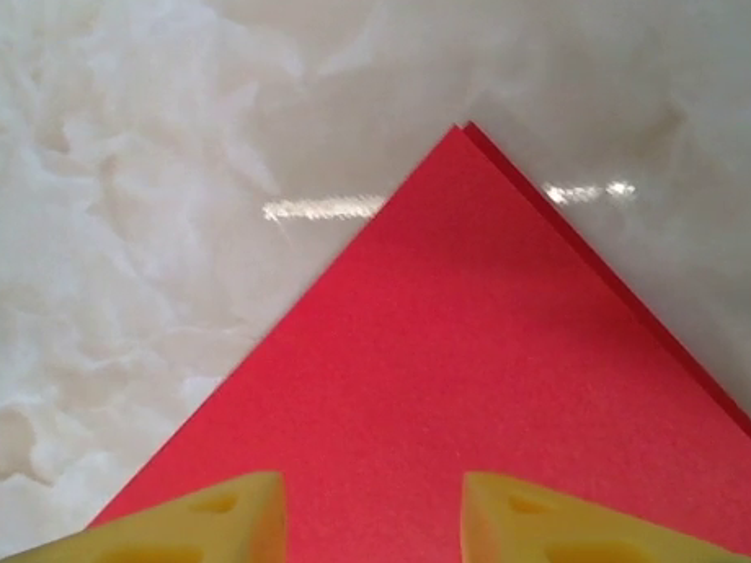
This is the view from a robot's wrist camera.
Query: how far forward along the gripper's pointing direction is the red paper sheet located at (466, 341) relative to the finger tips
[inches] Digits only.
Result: 1.8
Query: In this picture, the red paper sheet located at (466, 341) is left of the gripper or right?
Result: right
